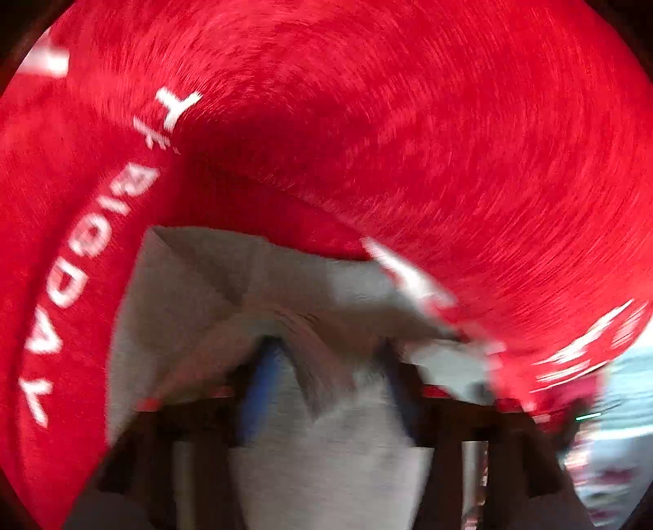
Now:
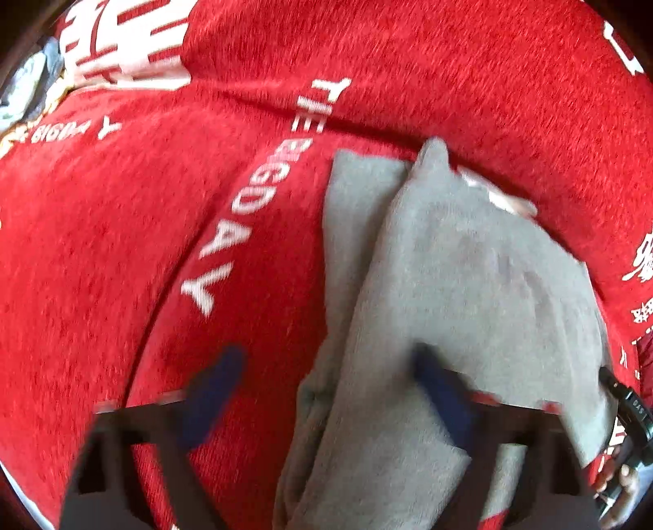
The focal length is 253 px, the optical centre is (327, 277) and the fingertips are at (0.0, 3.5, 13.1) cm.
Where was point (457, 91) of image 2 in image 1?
[374, 152]
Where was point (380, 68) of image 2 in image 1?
[248, 80]
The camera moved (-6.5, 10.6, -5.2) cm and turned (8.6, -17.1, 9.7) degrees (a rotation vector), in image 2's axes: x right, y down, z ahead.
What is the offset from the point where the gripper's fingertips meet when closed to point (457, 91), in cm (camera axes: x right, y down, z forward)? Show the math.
Match in image 1: (374, 152)
Lens distortion: too large to triangulate
Estimated depth ≈ 14.6 cm
Right of the camera ≈ 10.8 cm
Down from the camera ≈ -15.5 cm
Offset = (right, down, depth) - fingertips = (10.8, -15.5, 14.6) - (0.0, 3.5, 13.1) = (10.8, -19.0, 1.5) cm
Between the fingers? no
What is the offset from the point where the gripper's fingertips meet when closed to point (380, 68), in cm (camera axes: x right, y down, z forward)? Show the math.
Match in image 1: (248, 80)
Lens distortion: too large to triangulate
Estimated depth ≈ 15.4 cm
Right of the camera ≈ 4.4 cm
Down from the camera ≈ -17.5 cm
Offset = (right, down, depth) - fingertips = (4.4, -17.5, 15.4) - (0.0, 3.5, 13.1) = (4.4, -21.0, 2.3) cm
Between the fingers? no
